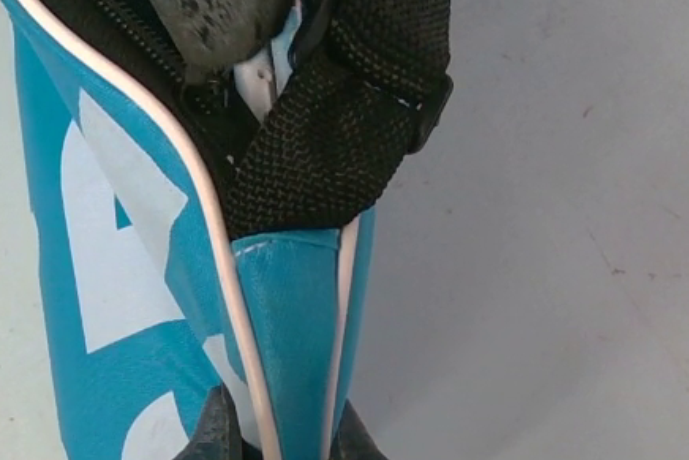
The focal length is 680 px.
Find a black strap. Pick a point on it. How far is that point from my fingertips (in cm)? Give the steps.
Where the fingertips would meet: at (287, 406), depth: about 14.9 cm
Black strap: at (356, 108), depth: about 9.9 cm
Ahead = object depth - fingertip depth = 9.9 - 14.9 = -5.0 cm
Right of the fingertips: about 1.1 cm
Down from the fingertips: about -4.9 cm
Straight-line distance = sqrt(ahead^2 + right^2 + down^2) = sqrt((-5.0)^2 + 1.1^2 + (-4.9)^2) = 7.1 cm
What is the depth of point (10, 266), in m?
0.30
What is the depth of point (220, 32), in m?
0.10
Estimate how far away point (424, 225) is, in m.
0.34
